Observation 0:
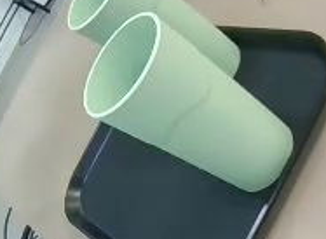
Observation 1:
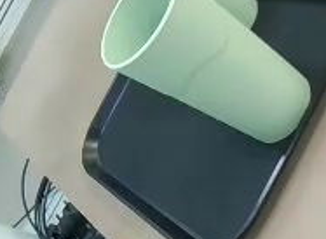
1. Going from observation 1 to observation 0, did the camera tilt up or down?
up
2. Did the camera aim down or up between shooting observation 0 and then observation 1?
down
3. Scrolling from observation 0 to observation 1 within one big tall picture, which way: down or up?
down
